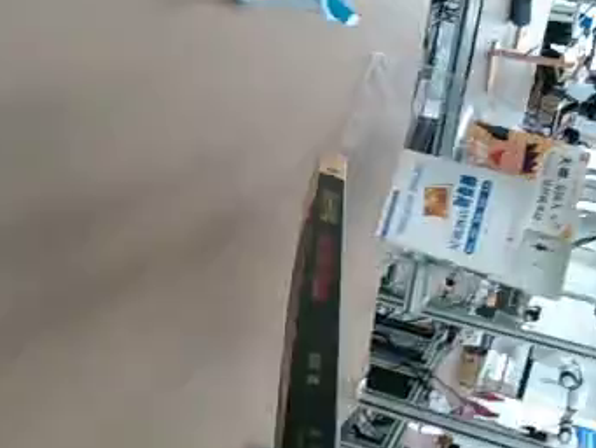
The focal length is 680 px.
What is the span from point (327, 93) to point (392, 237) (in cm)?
26.0

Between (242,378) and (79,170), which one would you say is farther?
(242,378)

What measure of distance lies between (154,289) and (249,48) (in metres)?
0.287

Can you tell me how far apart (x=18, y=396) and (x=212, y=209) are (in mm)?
308

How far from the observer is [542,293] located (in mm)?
1102

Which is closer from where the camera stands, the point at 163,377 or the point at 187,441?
the point at 163,377

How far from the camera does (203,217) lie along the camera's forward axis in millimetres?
768

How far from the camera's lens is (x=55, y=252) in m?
0.555

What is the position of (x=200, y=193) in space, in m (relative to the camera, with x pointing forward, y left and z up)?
(0.748, 0.104, 0.031)

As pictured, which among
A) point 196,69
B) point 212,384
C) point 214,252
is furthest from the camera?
point 212,384

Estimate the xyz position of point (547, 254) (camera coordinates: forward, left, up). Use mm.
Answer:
(1114, -421, -51)

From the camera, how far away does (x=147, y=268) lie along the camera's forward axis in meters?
0.683

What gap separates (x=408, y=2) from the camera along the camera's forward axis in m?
1.322

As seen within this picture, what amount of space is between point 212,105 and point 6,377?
1.126 ft

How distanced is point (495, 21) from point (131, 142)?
2010 mm

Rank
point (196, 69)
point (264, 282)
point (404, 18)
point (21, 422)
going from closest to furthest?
point (21, 422), point (196, 69), point (264, 282), point (404, 18)

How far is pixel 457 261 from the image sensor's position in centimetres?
111.0

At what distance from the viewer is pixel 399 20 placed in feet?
4.263

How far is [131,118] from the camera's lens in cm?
61.1

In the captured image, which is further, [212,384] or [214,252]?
[212,384]

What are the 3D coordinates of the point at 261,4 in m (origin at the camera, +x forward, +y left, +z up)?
(0.778, 0.039, 0.240)

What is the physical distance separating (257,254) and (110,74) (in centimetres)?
40.3

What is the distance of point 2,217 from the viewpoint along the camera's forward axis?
0.497 m
